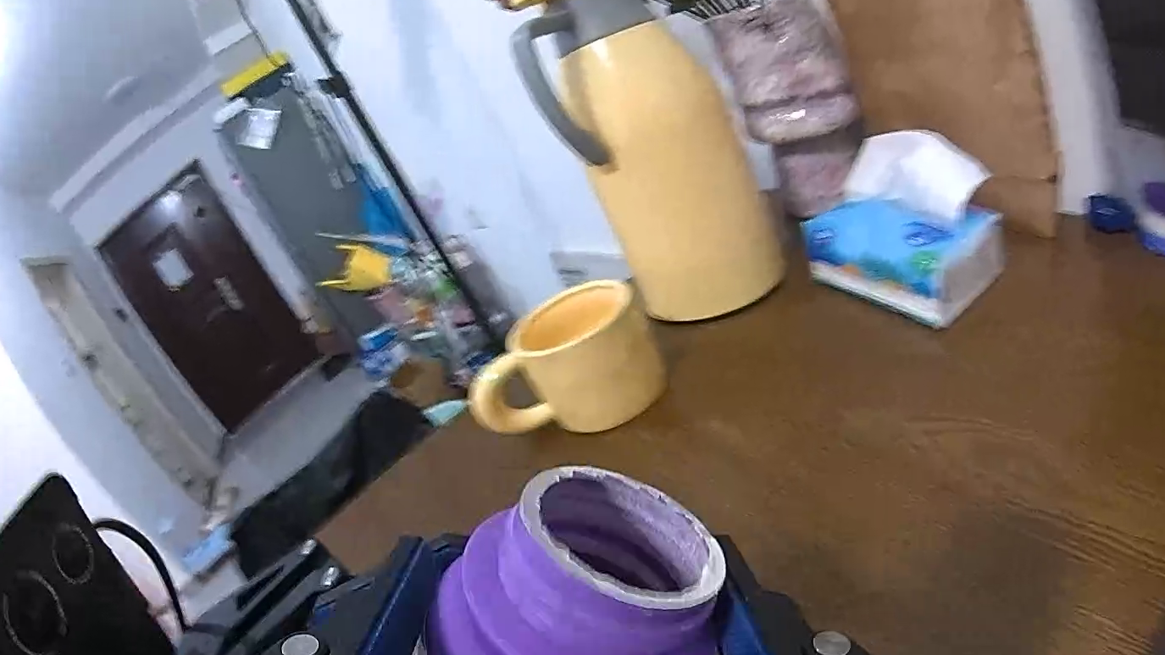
Compute the depth of the yellow mug in camera coordinates. Give it in centimetres. Number only.

33.7

would the yellow mug be more than 20 centimetres across
(Y/N)

N

Could you estimate how far the brown paper bag is from the camera in centimetres? Number only.

26.8

Length of the straight line joining the yellow mug near column 584, row 349 and the tall yellow thermos jug near column 640, row 108 in centimetres? Number only.

18.3

How far off is the tissue box near column 880, row 250 from the brown paper bag near column 937, row 31 in centimetres? Number only.

23.3

